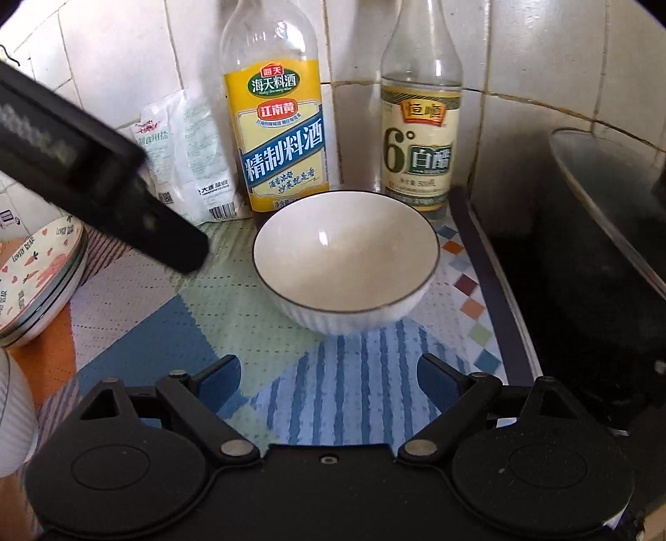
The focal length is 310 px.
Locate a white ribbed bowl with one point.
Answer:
(13, 416)

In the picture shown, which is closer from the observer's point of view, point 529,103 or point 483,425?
point 483,425

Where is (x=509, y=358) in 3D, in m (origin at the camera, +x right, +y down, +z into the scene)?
(0.121, 0.046, 0.180)

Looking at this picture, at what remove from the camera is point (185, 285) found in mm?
240

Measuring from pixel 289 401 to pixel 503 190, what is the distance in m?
0.313

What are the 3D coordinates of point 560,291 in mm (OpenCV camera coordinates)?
(189, 2, 204)

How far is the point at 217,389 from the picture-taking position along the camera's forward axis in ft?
0.353

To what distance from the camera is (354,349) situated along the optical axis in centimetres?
19.2

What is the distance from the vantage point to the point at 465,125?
0.858ft

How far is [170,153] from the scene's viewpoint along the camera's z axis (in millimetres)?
252

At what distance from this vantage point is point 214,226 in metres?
0.301

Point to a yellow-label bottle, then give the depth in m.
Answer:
(279, 125), 0.218 m

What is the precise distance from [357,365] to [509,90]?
29.8 cm

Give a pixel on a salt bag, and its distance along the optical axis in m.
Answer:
(187, 158), 0.258 m

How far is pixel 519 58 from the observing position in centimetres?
20.2

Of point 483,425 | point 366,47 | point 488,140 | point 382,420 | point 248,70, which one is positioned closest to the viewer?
point 483,425

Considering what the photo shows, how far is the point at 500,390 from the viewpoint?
0.080 m

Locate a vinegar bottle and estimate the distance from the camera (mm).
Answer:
[421,125], 207 mm

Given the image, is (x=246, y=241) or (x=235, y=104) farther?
(x=246, y=241)

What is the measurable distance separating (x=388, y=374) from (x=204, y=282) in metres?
0.158

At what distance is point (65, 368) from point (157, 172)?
0.200 m
